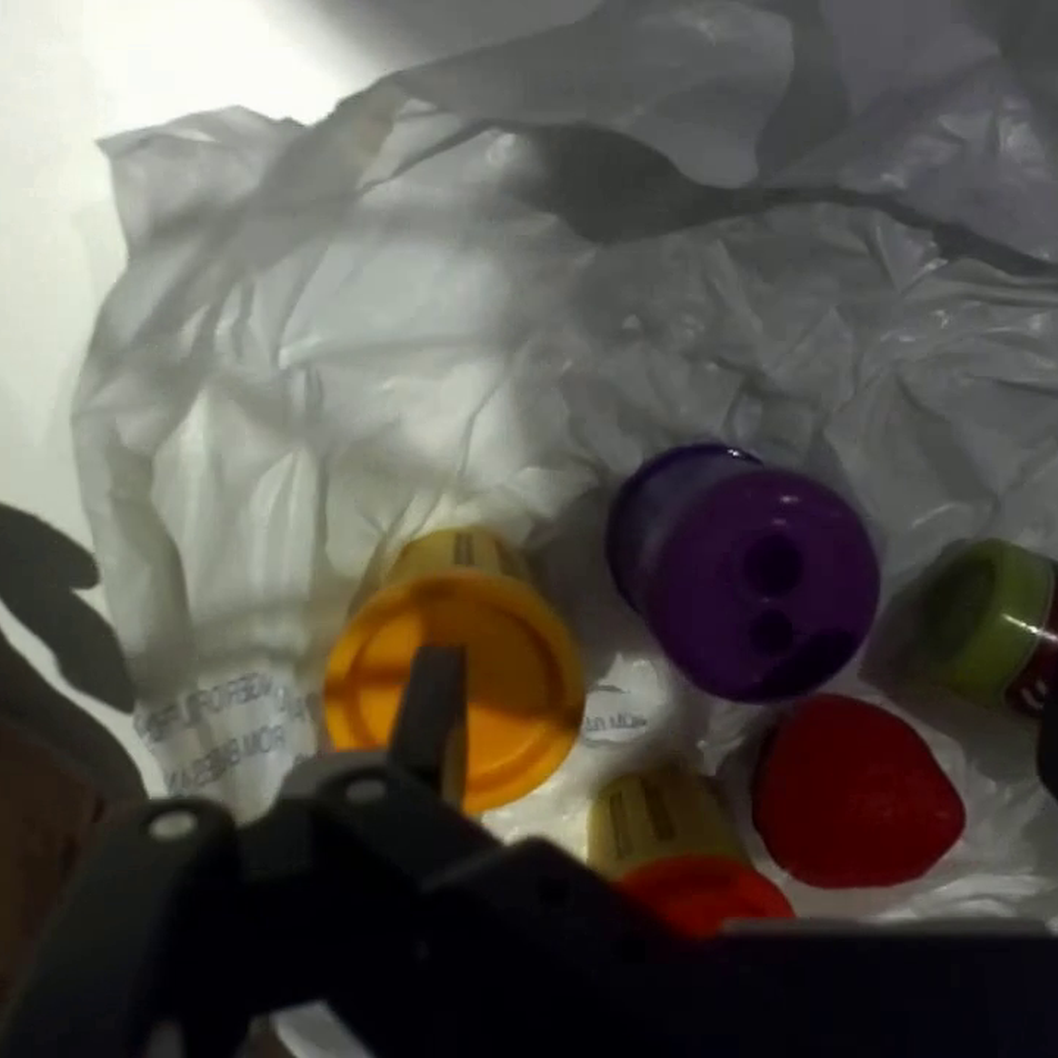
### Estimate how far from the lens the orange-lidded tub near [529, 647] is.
Maybe 21.0cm.

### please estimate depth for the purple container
It's 19.7cm away.

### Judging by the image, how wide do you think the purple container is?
I'd estimate 4.3cm.

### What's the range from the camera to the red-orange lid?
About 23.0cm.

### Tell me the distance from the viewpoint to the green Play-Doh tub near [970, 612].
24.2cm.

